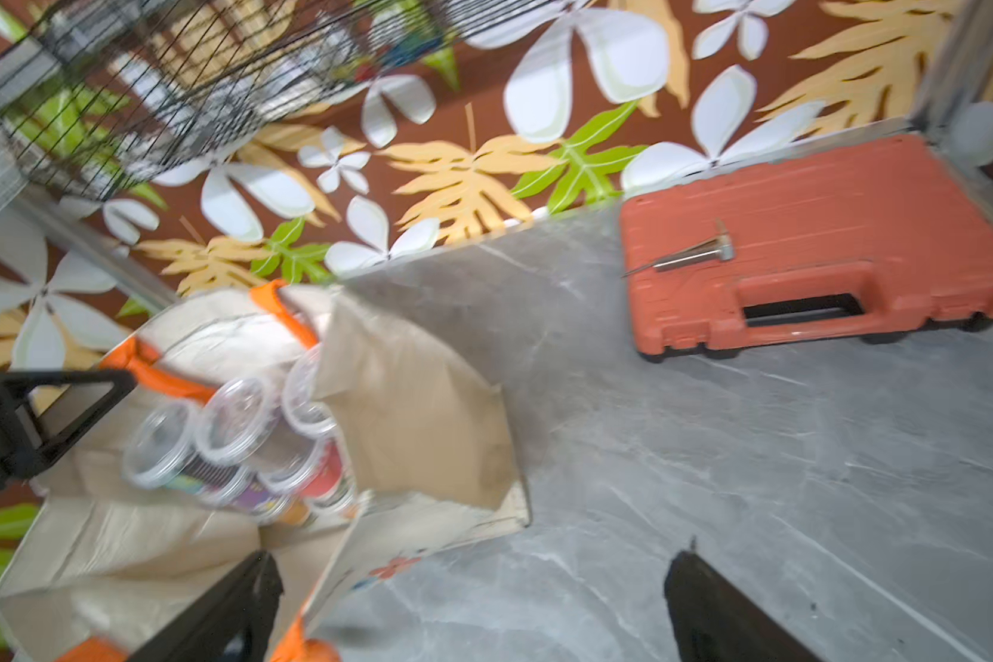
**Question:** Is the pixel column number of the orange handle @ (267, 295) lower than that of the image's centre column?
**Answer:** yes

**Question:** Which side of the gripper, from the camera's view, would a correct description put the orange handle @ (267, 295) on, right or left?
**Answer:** left

